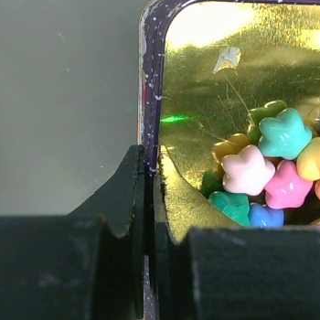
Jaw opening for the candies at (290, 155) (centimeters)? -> 2.2 cm or so.
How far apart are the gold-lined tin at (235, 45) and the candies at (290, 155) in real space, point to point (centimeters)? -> I'd say 5.5 cm.
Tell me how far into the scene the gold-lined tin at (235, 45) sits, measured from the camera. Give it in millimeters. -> It's roughly 148 mm from the lens.
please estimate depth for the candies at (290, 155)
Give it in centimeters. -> 15.8 cm, roughly.
